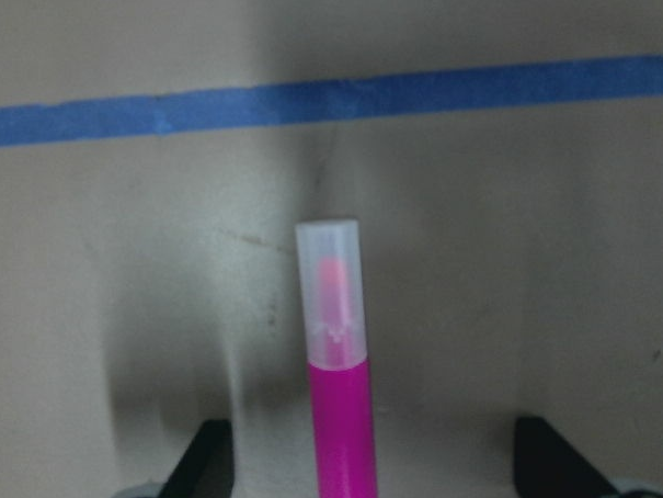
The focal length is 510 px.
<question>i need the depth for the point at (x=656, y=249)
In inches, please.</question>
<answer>It's 5.3 in away.</answer>
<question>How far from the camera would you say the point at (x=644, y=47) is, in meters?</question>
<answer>I'd say 0.127 m.</answer>
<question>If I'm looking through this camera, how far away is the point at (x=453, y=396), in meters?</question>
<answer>I'd estimate 0.140 m.</answer>
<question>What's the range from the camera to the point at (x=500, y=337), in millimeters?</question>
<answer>Close to 138 mm.</answer>
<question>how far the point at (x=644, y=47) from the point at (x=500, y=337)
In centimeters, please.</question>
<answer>Best guess: 8.2 cm.</answer>
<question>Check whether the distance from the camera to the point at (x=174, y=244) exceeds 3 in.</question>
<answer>yes</answer>
